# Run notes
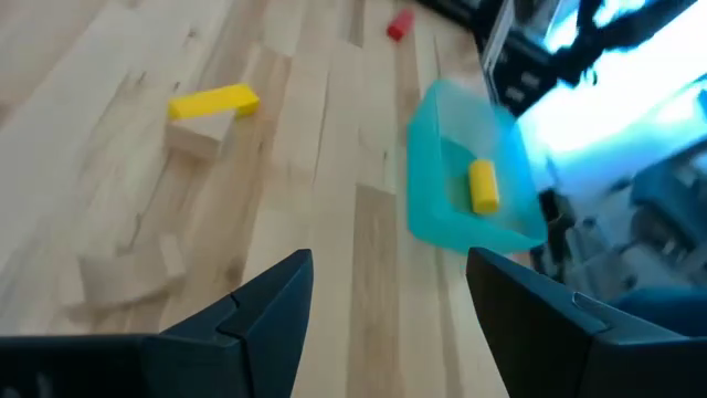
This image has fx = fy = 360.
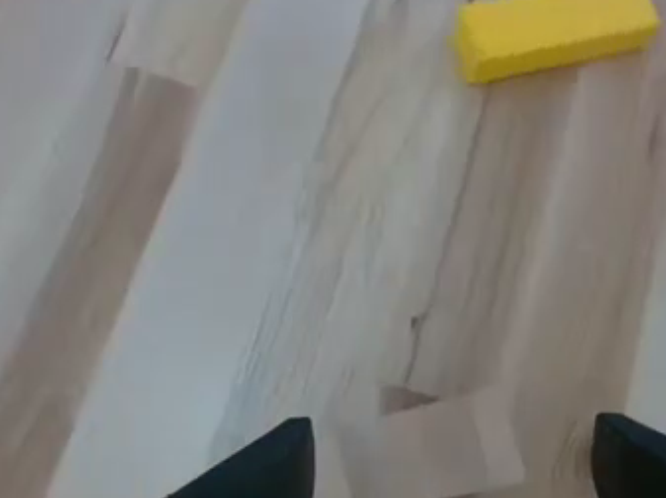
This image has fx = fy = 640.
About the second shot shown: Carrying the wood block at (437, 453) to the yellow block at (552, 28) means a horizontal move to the right in the frame.
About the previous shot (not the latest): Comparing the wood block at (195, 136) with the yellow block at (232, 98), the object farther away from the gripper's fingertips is the yellow block.
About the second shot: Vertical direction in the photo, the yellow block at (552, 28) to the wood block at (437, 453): down.
